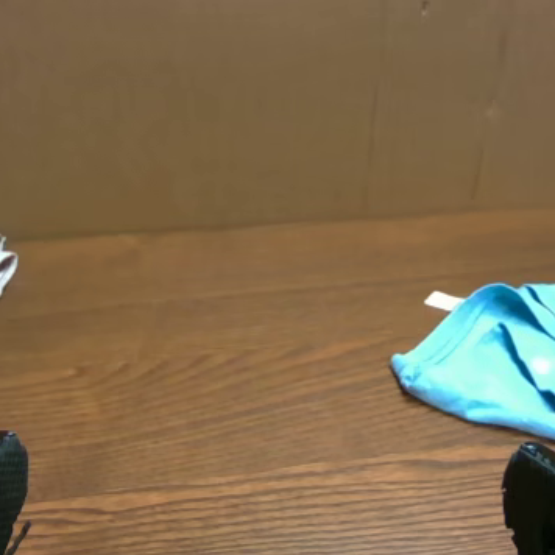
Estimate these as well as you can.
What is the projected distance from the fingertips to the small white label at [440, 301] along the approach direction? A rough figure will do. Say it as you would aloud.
thirteen inches
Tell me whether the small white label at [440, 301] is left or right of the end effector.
right
